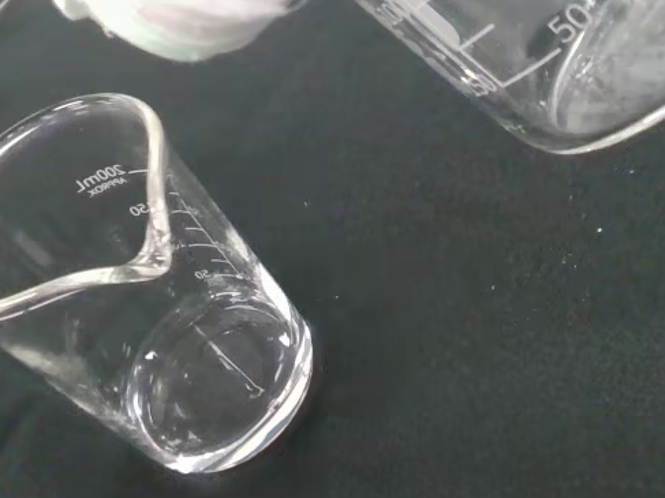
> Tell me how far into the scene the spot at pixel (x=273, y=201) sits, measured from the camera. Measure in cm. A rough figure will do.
32 cm
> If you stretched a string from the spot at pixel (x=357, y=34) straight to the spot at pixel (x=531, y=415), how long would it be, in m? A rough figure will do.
0.20 m
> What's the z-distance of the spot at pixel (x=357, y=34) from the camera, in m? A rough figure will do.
0.36 m
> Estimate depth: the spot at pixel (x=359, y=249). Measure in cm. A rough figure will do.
29 cm
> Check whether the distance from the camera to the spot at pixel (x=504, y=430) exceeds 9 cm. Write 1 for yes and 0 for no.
1
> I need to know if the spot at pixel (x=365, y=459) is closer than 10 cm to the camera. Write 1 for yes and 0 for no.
0
